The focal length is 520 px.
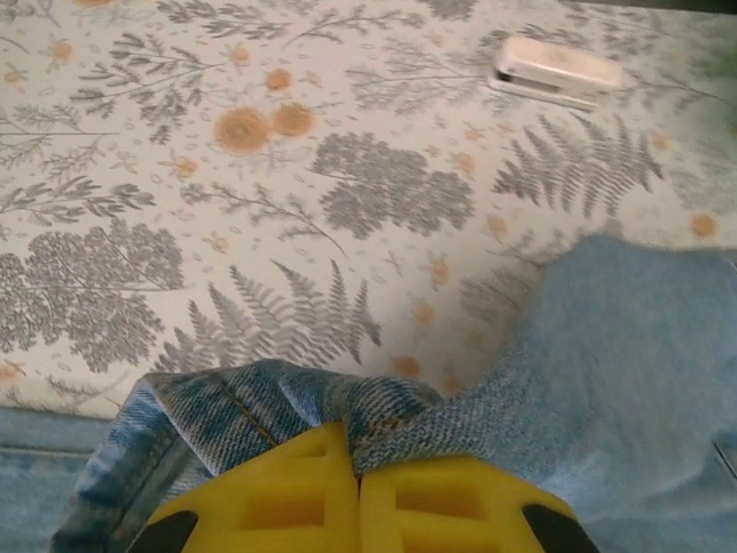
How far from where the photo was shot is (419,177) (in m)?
0.413

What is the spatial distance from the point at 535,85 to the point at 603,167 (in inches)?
3.54

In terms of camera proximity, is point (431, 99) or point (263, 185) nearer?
point (263, 185)

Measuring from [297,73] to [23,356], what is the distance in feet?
0.955

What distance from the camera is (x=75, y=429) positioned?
325 millimetres

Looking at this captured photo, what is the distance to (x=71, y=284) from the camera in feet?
1.145

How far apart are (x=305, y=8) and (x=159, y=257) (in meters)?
0.250

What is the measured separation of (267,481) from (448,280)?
331mm

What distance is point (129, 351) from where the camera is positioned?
344 mm

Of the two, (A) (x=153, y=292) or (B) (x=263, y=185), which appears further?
(B) (x=263, y=185)

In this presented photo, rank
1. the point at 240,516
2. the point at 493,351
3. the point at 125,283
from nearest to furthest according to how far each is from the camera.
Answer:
1. the point at 240,516
2. the point at 125,283
3. the point at 493,351

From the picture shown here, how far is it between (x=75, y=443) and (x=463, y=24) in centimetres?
44.9

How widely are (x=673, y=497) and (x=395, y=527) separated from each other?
0.371 metres

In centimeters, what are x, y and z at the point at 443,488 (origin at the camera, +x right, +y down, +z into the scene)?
(1.0, 2.9, 7.3)

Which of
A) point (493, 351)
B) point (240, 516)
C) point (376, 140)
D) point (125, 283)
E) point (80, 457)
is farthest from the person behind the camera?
point (376, 140)

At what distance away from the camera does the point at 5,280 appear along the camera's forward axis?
34.3 cm

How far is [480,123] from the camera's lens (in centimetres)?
43.5

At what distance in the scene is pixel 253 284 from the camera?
369 millimetres

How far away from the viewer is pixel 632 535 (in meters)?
0.354

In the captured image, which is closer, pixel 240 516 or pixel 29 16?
pixel 240 516

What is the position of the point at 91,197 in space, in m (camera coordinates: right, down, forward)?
(-0.202, -0.057, 0.367)

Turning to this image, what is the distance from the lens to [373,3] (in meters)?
0.451

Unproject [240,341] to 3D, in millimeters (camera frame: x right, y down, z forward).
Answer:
(-89, 45, 357)
